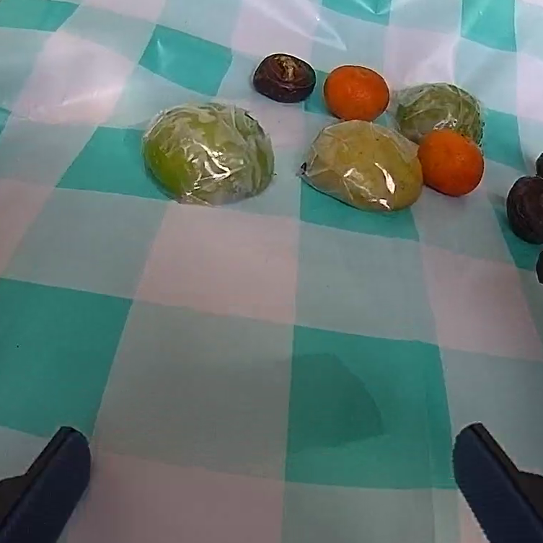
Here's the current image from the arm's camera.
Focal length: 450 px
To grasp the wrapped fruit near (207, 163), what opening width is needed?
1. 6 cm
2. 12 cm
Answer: 1
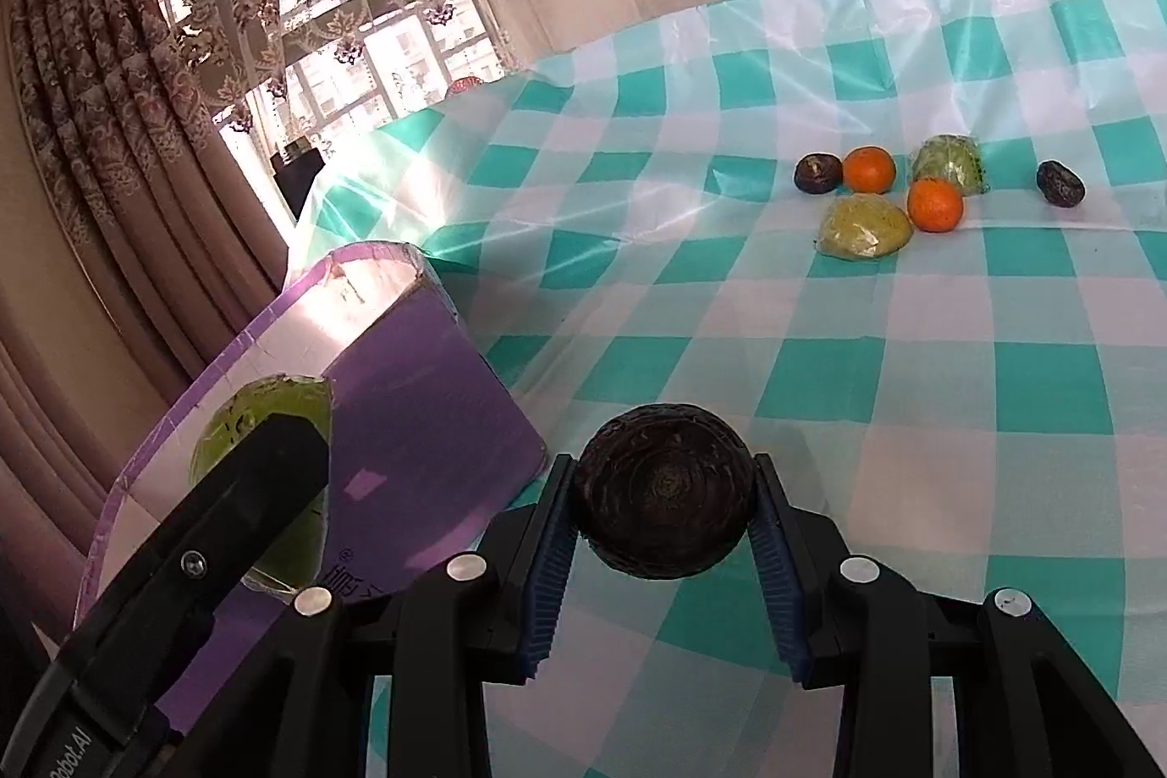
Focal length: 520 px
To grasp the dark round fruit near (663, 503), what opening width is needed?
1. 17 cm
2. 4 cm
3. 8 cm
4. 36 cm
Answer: 2
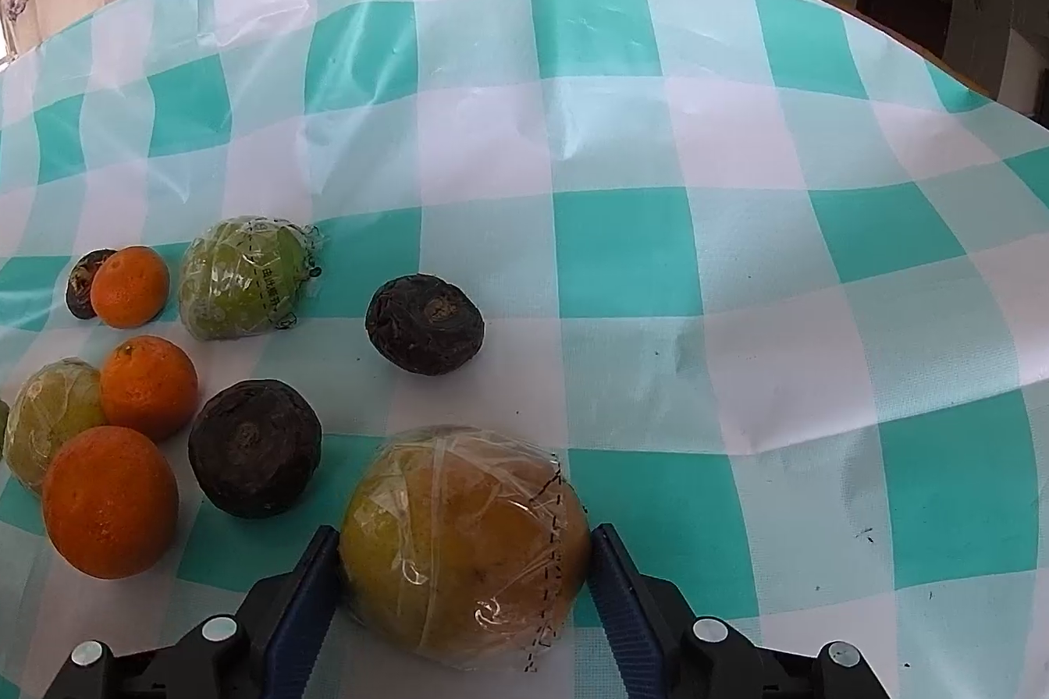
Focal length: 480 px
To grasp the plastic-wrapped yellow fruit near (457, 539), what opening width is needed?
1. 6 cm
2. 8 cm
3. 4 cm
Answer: 1
